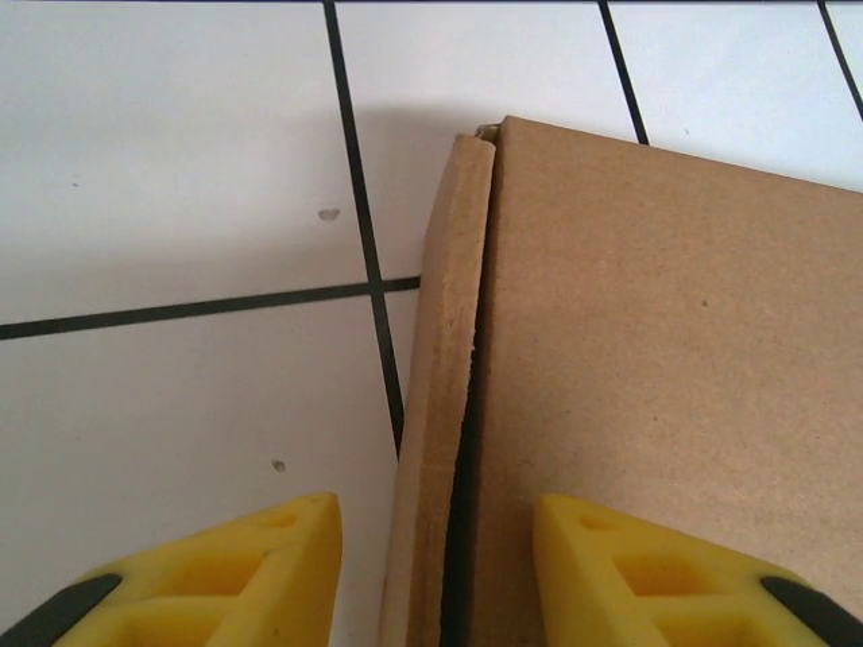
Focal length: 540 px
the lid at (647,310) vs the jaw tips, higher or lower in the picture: higher
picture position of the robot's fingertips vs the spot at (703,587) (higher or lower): higher
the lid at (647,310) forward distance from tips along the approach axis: 4 cm
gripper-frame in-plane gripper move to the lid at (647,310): 5 cm right / 2 cm up
